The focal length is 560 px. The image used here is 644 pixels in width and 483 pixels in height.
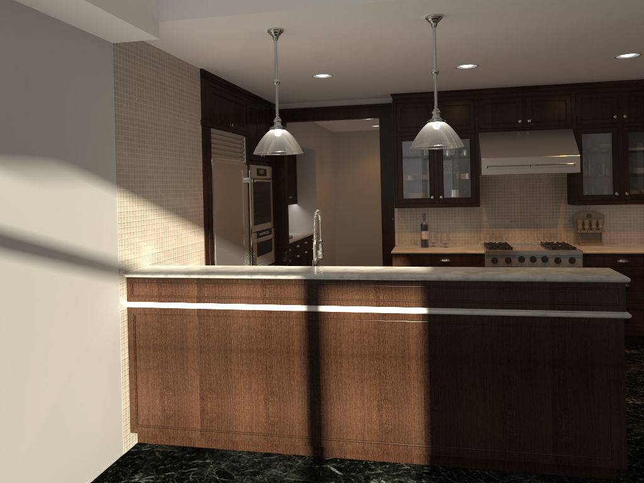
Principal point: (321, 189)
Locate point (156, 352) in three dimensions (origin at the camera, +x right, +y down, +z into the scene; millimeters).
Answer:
(-1017, 1003, 3408)

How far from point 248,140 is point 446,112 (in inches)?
84.2

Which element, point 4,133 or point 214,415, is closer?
point 4,133

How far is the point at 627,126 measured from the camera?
5601 millimetres

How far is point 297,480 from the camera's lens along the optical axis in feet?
9.90

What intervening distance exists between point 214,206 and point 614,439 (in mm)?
3317

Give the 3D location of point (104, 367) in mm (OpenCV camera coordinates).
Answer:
(-1252, 1026, 3191)

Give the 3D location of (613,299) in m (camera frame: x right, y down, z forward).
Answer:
(1.51, 0.57, 2.88)

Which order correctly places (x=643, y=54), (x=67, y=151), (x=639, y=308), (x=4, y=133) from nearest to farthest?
(x=4, y=133), (x=67, y=151), (x=643, y=54), (x=639, y=308)

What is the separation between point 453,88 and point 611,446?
12.4 ft

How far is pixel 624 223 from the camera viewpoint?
5889 millimetres

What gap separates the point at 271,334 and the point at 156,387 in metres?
0.82

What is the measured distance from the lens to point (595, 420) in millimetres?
2897

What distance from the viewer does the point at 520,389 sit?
2972mm

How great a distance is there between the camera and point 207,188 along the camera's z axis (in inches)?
184

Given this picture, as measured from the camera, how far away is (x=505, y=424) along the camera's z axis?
299 cm

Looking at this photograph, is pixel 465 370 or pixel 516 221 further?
pixel 516 221

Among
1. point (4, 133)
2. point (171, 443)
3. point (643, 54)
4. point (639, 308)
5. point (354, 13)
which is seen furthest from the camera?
point (639, 308)

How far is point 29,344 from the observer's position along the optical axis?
103 inches

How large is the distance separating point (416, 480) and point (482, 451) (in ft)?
1.28

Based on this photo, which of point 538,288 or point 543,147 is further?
point 543,147

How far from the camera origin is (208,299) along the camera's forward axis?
131 inches

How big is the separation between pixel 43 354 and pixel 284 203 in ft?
13.5
